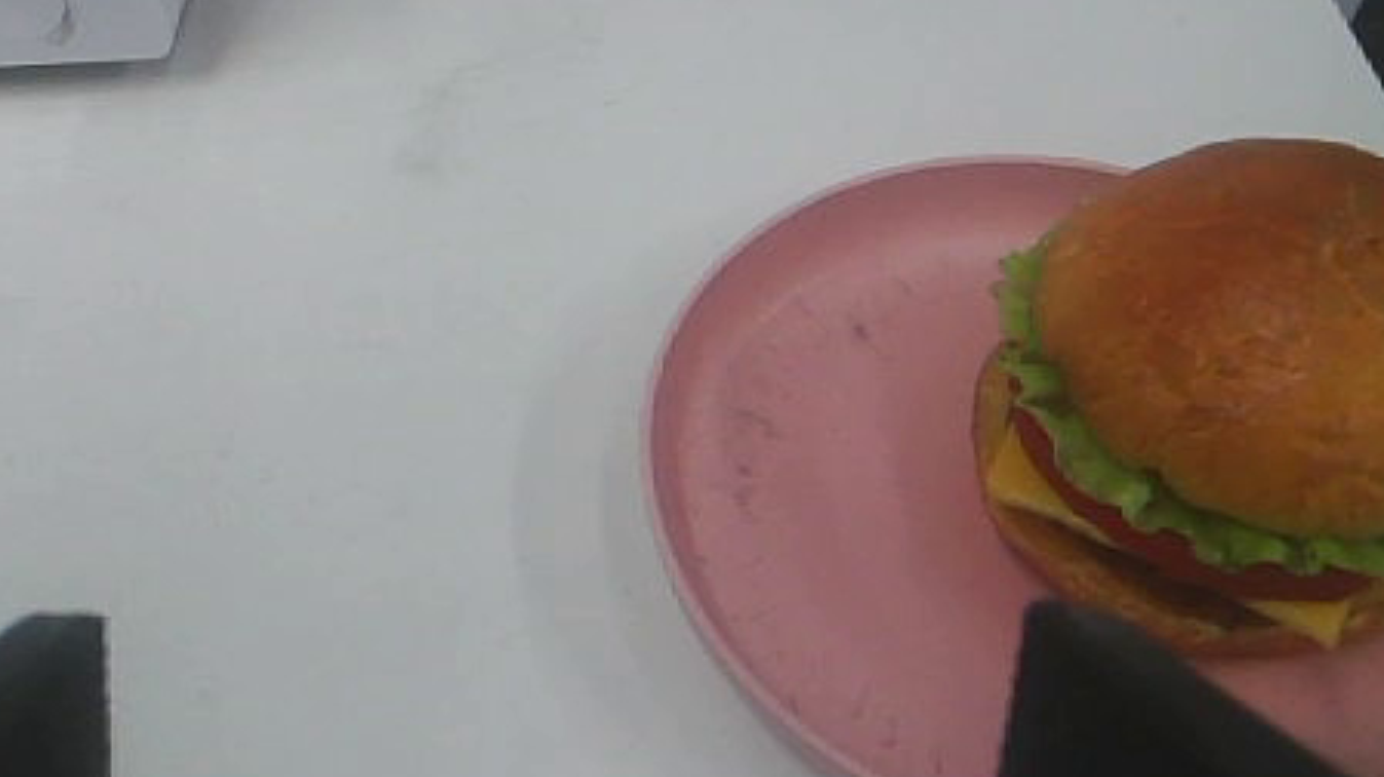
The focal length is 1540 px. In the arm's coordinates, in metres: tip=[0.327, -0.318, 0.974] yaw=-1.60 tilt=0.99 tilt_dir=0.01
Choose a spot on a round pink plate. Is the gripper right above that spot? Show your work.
Round pink plate: at (833, 534)
Where the gripper would land: below the picture
Error right in the picture: about 0.066 m
Error up in the picture: about 0.145 m
Picture right, in the arm's axes = (cos(yaw), sin(yaw)) = (cos(-1.60), sin(-1.60)) = (-0.029, -1.000)
Picture up, in the arm's axes = (-sin(yaw), cos(yaw)) = (1.000, -0.029)
Move = error right * picture right + error up * picture up = 0.066 * (-0.029, -1.000) + 0.145 * (1.000, -0.029) = (0.143, -0.070) m
Target = tip + move = (0.327, -0.318) + (0.143, -0.070) = (0.470, -0.388) m
Length of the move = sqrt(0.143^2 + (-0.070)^2) = 0.159 m
Lined up (within 0.02 m)? 0.159 >= 0.02, so no
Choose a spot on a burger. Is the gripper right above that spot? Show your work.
Burger: at (1265, 396)
Where the gripper would land: below the picture
Error right in the picture: about 0.136 m
Error up in the picture: about 0.121 m
Picture right, in the arm's axes = (cos(yaw), sin(yaw)) = (cos(-1.60), sin(-1.60)) = (-0.029, -1.000)
Picture up, in the arm's axes = (-sin(yaw), cos(yaw)) = (1.000, -0.029)
Move = error right * picture right + error up * picture up = 0.136 * (-0.029, -1.000) + 0.121 * (1.000, -0.029) = (0.117, -0.140) m
Target = tip + move = (0.327, -0.318) + (0.117, -0.140) = (0.444, -0.458) m
Length of the move = sqrt(0.117^2 + (-0.140)^2) = 0.182 m
Lined up (within 0.02 m)? 0.182 >= 0.02, so no
